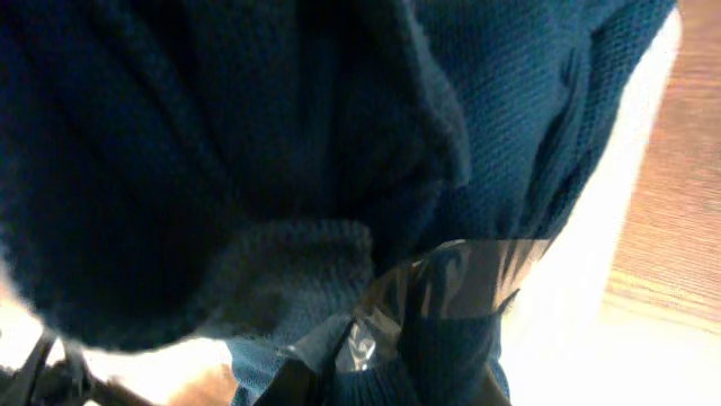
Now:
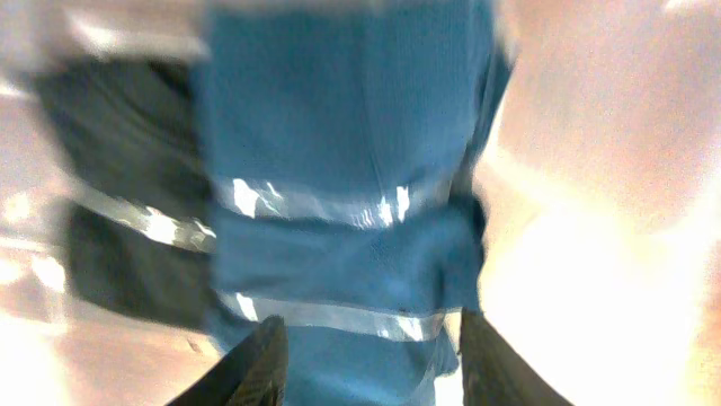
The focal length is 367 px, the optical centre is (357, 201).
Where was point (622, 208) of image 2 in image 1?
[670, 236]
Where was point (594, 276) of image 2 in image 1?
[647, 291]
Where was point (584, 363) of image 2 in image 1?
[641, 372]
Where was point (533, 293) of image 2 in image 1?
[593, 298]
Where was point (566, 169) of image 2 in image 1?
[620, 201]
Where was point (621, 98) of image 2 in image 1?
[664, 154]
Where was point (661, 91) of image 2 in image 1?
[699, 152]
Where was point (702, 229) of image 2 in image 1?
out of view
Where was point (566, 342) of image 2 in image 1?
[623, 347]
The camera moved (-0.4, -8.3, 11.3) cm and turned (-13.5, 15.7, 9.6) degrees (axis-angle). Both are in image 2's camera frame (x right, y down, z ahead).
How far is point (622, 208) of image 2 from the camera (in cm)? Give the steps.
In image 1: (670, 236)
Lens distortion: small
Without the rotation = (670, 236) rotated by (13.5, -15.7, -9.6) degrees = (525, 113)
Disparity in x = 525 - 622 = -97 px
Pixels from centre = 525 - 357 = 168 px
Depth = (focal length * move right - pixels from centre * move ahead) / disparity = (367 * (-0.4) - 168 * 11.3) / (-97) = (-146.8 - 1898.4) / (-97) = -2045.2 / (-97) = 21.1 cm
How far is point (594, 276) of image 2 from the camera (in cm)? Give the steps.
In image 1: (647, 291)
Lens distortion: small
Without the rotation = (647, 291) rotated by (13.5, -15.7, -9.6) degrees = (510, 162)
Disparity in y = 162 - 276 = -114 px
Pixels from centre = 162 - 201 = -39 px
Depth = (focal length * move down - pixels from centre * move ahead) / disparity = (367 * (-8.3) - (-39) * 11.3) / (-114) = (-3046.1 - (-440.7)) / (-114) = -2605.4 / (-114) = 22.9 cm
